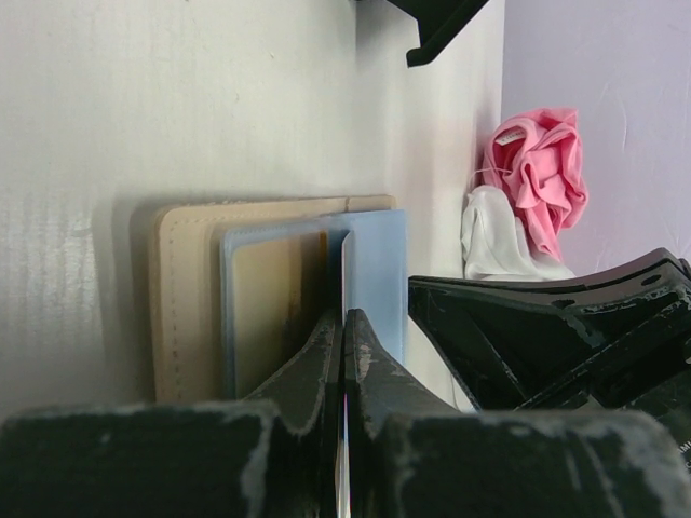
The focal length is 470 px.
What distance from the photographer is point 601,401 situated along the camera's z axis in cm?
18.2

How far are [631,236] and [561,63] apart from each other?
269mm

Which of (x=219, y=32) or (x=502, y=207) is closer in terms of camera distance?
(x=219, y=32)

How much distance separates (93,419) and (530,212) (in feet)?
1.508

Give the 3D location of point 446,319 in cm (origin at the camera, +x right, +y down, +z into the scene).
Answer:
(4.8, 2.9, 22.0)

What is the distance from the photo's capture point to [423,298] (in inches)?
8.84

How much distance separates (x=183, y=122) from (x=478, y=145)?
41.6 centimetres

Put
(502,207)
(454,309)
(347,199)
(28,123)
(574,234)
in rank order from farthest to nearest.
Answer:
(574,234), (502,207), (454,309), (347,199), (28,123)

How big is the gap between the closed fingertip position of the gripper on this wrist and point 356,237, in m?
0.039

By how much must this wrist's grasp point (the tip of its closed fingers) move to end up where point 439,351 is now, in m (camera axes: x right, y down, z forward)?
(0.046, 0.026, 0.078)

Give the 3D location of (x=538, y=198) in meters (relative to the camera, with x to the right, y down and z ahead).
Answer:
(0.189, -0.060, 0.455)

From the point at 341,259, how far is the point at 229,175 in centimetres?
5.4

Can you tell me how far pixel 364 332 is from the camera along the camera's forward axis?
11.8 centimetres

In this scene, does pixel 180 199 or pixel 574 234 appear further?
pixel 574 234

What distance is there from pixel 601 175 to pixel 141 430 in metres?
0.744

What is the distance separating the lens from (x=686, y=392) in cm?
16.4

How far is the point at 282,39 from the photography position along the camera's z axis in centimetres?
13.8

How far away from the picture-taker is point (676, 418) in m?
0.171

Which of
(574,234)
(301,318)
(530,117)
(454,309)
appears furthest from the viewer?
(574,234)

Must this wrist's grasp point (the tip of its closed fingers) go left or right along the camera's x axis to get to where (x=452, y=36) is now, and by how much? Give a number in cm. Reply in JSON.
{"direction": "right", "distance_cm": 3.9}

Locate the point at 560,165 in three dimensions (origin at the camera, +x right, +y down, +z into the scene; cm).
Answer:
(22.1, -9.6, 47.4)

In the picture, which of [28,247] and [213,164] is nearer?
[28,247]

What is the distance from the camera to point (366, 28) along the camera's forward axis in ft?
0.644

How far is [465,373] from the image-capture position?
22.0 cm

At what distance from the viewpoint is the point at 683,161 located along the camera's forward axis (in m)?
0.615

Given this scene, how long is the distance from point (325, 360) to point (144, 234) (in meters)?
0.045

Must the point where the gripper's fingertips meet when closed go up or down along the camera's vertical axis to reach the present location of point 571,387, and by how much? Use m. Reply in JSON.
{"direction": "down", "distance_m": 0.034}
